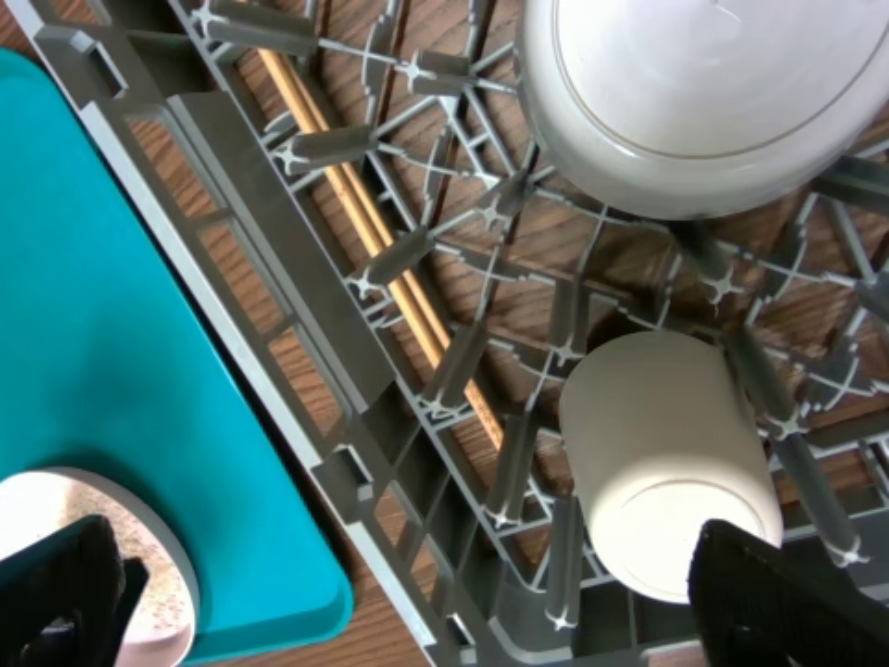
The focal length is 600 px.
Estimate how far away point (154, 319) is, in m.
0.365
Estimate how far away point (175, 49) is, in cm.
27.1
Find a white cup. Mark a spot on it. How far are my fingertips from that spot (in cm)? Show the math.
Where the fingertips would meet: at (401, 552), depth ≈ 9.5 cm
White cup: at (656, 415), depth ≈ 19.5 cm
Forward = object depth − fingertip depth = 19.5 − 9.5 = 10.0 cm
Right of the fingertips ≈ 8.3 cm
Down from the fingertips ≈ -0.7 cm
Total distance = √(forward² + right² + down²) = √(10.0² + 8.3² + (-0.7)²) = 13.0 cm
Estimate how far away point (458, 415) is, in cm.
30.9
